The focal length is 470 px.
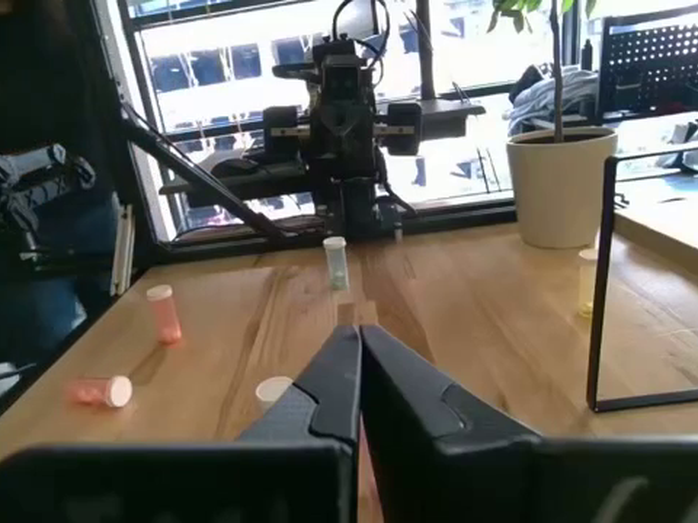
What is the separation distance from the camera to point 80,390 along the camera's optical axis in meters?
0.424

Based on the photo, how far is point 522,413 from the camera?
1.154 ft

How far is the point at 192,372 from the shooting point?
44.9cm

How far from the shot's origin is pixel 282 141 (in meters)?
0.581

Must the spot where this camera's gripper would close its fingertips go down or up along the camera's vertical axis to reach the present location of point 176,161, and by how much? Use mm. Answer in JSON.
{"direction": "up", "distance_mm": 173}

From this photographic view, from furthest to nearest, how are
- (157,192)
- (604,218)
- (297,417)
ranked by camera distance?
(157,192) > (604,218) > (297,417)

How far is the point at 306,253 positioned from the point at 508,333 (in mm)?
363

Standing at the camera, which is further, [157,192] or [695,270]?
[157,192]

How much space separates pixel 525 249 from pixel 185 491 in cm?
66.1

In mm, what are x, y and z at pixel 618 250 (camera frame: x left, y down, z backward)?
(-332, -13, -601)

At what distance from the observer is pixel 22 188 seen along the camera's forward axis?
0.768 metres

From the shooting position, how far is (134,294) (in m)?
0.661

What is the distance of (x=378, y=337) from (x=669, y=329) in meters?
0.436

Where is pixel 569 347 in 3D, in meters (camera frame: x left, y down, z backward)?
(-0.191, 0.075, -0.421)

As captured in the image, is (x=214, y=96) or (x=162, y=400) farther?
(x=214, y=96)

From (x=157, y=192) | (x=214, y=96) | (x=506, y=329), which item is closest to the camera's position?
(x=506, y=329)

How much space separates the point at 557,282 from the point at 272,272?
37.0cm

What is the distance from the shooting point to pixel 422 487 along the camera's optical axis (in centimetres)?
6.4

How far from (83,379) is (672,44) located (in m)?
2.552

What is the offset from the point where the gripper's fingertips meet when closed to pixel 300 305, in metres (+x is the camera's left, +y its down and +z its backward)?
(0.063, 0.034, -0.453)

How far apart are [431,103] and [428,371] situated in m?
1.363

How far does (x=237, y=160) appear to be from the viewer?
1.120 metres

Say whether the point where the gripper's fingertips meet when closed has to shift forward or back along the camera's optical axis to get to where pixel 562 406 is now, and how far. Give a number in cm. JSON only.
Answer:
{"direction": "forward", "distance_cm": 24.5}

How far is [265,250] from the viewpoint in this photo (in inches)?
30.29

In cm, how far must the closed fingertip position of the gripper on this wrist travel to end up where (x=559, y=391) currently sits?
31.5

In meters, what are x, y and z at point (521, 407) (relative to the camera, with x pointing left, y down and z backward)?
(-0.128, 0.109, -0.358)

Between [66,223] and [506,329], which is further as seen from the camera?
[66,223]
